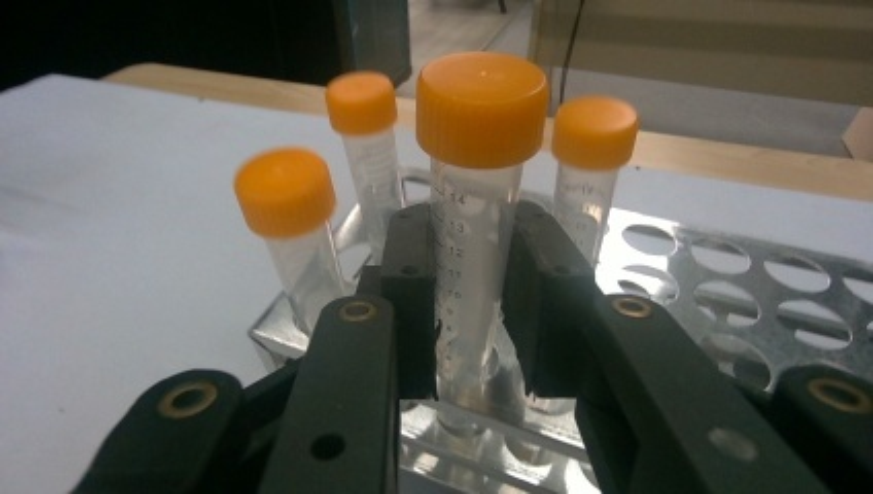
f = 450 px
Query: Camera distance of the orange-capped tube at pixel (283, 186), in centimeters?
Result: Roughly 9.4 cm
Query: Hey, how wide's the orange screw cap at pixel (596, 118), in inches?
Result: Roughly 0.8 in
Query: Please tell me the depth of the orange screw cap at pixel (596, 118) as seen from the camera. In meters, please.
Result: Roughly 0.112 m
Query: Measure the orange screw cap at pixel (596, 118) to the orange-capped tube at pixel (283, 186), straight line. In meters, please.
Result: Roughly 0.077 m
